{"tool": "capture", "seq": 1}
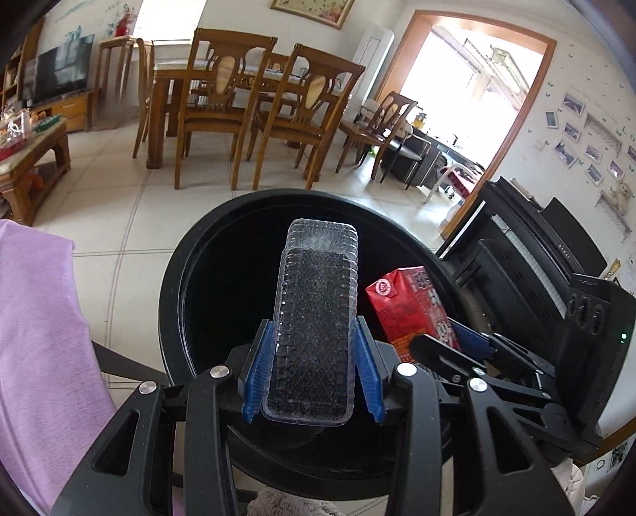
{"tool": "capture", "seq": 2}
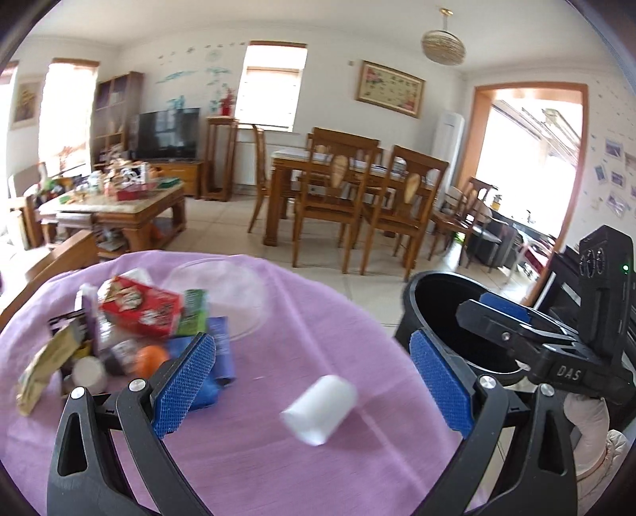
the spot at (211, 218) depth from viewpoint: 2.35m
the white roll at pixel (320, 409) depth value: 0.16m
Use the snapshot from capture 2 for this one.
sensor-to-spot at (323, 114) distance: 2.87m
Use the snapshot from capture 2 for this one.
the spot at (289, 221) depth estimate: 2.55m
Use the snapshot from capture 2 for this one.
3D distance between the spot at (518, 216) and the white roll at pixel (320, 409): 4.29m
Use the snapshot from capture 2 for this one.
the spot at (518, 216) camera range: 2.81m
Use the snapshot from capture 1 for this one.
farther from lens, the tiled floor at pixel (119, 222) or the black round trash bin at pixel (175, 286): The tiled floor
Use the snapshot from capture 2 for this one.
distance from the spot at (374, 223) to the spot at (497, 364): 1.42m
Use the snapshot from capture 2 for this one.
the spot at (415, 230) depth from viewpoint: 1.74m
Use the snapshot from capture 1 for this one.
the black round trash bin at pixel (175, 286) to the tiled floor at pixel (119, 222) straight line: 1.29m
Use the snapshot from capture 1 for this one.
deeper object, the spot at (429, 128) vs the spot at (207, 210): The spot at (429, 128)
